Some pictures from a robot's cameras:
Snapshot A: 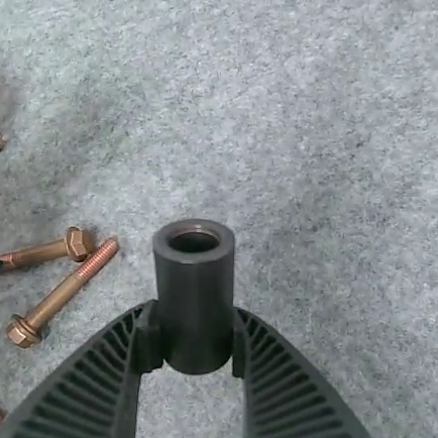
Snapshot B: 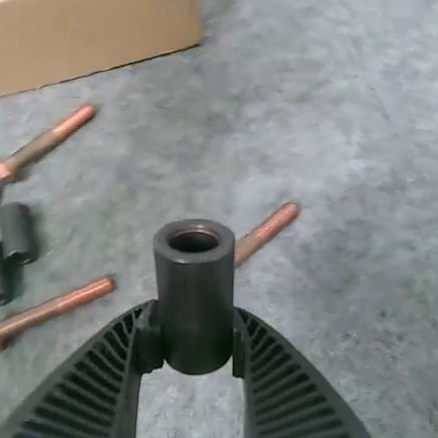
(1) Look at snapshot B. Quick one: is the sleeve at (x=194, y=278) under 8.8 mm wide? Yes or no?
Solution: No
